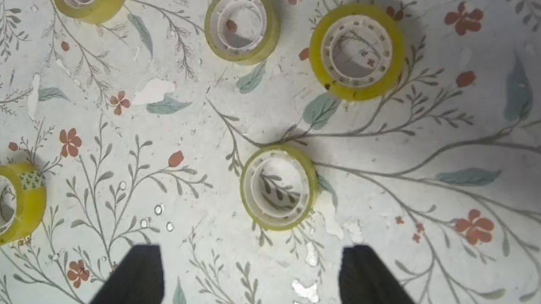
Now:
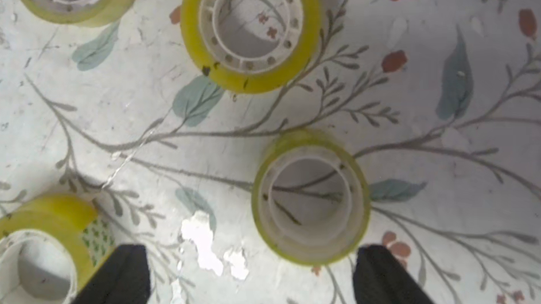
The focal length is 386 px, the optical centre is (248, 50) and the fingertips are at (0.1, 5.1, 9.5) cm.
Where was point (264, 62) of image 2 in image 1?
[366, 80]
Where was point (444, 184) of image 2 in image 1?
[517, 172]
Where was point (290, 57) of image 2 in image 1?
[384, 76]
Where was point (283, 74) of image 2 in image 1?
[380, 88]
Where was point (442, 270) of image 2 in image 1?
[523, 242]
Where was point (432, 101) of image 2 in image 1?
[500, 107]
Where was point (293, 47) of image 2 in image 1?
[386, 69]
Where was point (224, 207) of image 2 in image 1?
[342, 188]
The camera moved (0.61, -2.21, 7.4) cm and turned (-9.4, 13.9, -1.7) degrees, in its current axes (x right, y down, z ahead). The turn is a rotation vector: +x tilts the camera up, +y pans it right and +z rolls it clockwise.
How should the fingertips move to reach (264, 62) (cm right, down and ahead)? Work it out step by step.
In image 1: (366, 80)
Lens distortion: small
With the camera's turn undone = (366, 80) rotated by (9.4, -13.9, 1.7) degrees = (269, 18)
Shift in y = 18 − 62 = -44 px
Pixels from centre = 18 − 50 = -32 px
Depth = (focal length × move down − pixels from centre × move ahead) ÷ shift = (386 × (-2.21) − (-32) × 7.4) ÷ (-44) = (-853.06 − (-236.8)) ÷ (-44) = -616.26 ÷ (-44) = 14.0 cm
Right of the camera = (x − centre x) × depth ÷ focal length = (264 − 248) × 14.0 ÷ 386 = 0.6 cm
Down from the camera = (y − centre y) × depth ÷ focal length = (62 − 50) × 14.0 ÷ 386 = 0.4 cm
Offset = (right, down, depth) − fingertips = (0.6, 0.4, 14.0) − (0.1, 5.1, 9.5) = (0.5, -4.7, 4.5) cm
Between the fingers? no
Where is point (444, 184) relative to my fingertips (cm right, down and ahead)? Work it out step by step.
In image 1: (517, 172)
Lens distortion: small
With the camera's turn undone = (517, 172) rotated by (9.4, -13.9, 1.7) degrees = (387, 100)
Shift in y = 100 − 184 = -84 px
Pixels from centre = 100 − 50 = 50 px
Depth = (focal length × move down − pixels from centre × move ahead) ÷ shift = (386 × (-2.21) − 50 × 7.4) ÷ (-84) = (-853.06 − 370) ÷ (-84) = -1223.06 ÷ (-84) = 14.6 cm
Right of the camera ≈ 7.5 cm
Down from the camera ≈ 4.7 cm
Offset = (right, down, depth) − fingertips = (7.5, 4.7, 14.6) − (0.1, 5.1, 9.5) = (7.4, -0.4, 5.1) cm
Between the fingers? no
